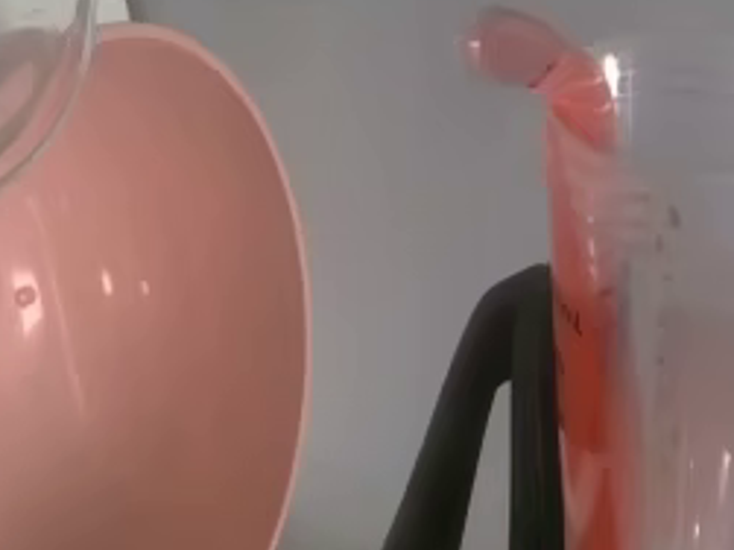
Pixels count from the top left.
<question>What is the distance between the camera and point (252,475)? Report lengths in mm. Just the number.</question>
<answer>276</answer>
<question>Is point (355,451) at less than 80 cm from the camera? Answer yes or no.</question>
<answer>Yes</answer>
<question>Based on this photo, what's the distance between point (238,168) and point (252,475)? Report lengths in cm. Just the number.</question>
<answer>8.4</answer>
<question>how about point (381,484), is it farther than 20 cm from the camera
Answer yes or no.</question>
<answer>Yes</answer>
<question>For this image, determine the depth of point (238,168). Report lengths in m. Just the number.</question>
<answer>0.266</answer>
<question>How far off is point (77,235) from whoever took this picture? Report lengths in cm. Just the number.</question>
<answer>26.8</answer>
